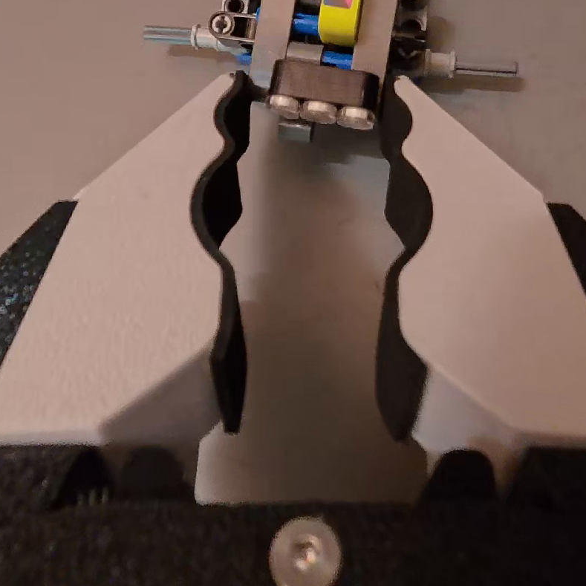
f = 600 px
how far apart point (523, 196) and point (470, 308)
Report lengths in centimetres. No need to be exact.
About 3 cm, straight-line.
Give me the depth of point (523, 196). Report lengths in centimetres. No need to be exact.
Approximately 9 cm.
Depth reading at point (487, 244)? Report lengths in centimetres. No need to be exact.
Looks like 9 cm.
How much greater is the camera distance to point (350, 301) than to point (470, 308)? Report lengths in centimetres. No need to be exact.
Just about 8 cm.
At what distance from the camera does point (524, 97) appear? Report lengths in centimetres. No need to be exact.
Depth: 15 cm.
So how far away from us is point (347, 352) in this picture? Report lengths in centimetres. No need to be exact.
It's roughly 15 cm from the lens.
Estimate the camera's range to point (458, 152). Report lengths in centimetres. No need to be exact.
The camera is 10 cm from point (458, 152).
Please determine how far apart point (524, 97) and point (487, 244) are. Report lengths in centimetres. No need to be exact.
Estimated: 9 cm.
